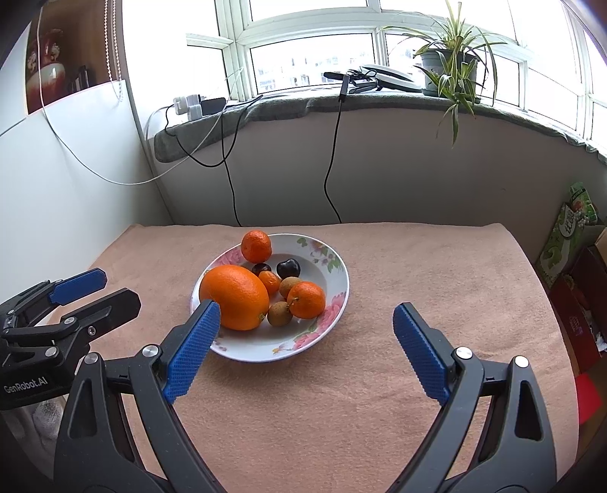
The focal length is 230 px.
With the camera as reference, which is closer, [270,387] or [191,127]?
[270,387]

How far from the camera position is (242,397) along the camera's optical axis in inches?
6.80

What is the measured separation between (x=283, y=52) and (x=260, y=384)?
1336 mm

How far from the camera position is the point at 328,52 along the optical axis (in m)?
0.900

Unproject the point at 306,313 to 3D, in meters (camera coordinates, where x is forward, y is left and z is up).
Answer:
(0.215, -0.001, -0.070)

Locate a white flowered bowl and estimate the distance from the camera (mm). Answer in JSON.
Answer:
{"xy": [334, 266], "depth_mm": 262}

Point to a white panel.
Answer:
(57, 171)

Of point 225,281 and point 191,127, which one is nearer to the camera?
point 225,281

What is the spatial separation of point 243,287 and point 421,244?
24.6cm

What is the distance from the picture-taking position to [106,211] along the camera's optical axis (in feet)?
1.338

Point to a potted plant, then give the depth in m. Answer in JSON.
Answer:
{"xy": [452, 65], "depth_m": 0.247}

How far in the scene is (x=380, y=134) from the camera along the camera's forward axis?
1.307 ft

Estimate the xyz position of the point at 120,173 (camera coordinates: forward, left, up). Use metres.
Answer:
(0.440, 0.471, 0.168)

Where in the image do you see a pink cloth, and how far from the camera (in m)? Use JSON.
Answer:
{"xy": [417, 266], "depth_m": 0.277}

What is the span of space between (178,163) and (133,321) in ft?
1.343

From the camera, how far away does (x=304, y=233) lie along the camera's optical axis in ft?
1.208

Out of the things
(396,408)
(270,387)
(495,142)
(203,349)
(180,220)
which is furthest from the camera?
(180,220)

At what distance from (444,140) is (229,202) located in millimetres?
506

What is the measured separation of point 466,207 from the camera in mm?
444

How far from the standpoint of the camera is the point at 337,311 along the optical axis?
0.682ft

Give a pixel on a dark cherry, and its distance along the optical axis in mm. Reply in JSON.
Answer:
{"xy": [288, 267], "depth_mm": 274}

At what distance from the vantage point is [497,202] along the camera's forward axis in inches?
16.36
